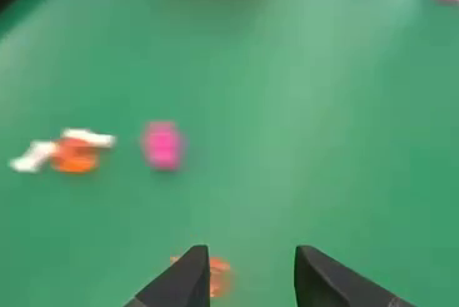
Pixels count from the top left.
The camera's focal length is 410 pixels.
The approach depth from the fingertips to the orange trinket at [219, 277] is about 8.8 centimeters.
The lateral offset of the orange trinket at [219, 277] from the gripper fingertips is 0.8 centimeters left.
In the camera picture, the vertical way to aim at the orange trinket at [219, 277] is down.
